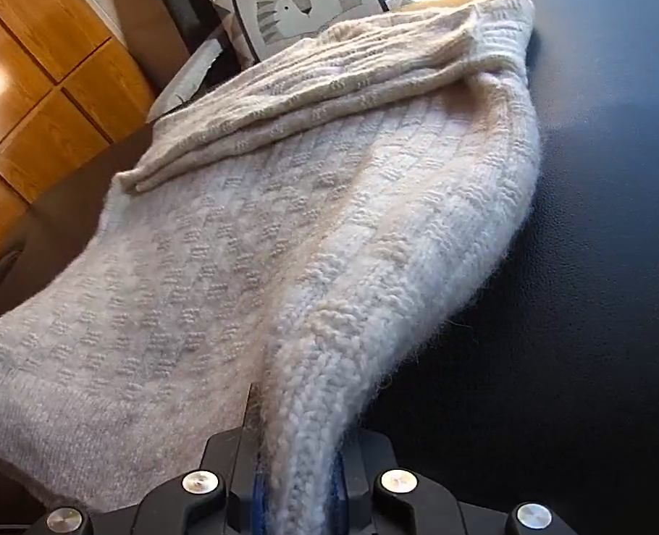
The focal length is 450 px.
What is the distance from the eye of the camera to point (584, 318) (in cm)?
16.1

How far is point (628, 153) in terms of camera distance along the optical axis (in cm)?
19.8

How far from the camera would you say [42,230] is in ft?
2.202

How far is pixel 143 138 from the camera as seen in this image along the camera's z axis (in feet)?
2.170

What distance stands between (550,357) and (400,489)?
110mm

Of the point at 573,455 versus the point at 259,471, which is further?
the point at 573,455

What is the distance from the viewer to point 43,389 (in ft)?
0.748

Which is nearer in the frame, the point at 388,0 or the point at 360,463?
the point at 360,463

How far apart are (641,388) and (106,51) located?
67.59 inches

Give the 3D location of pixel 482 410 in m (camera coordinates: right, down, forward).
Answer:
(0.060, 0.055, 0.160)

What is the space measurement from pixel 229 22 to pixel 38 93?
646mm

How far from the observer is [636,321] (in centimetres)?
14.8

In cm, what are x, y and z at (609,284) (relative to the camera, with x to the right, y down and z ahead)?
(12.1, 0.6, 16.4)

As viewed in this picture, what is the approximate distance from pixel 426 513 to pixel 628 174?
20.6 centimetres

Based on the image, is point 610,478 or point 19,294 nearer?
point 610,478

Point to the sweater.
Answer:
(285, 233)

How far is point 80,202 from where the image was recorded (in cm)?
62.9

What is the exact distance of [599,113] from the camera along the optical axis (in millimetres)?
227
